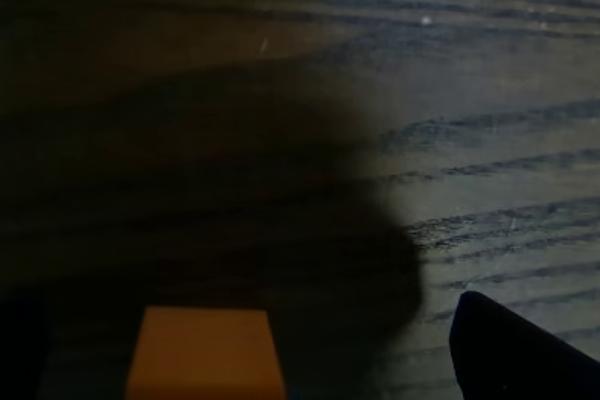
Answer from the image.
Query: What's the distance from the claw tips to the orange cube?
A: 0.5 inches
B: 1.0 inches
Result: A
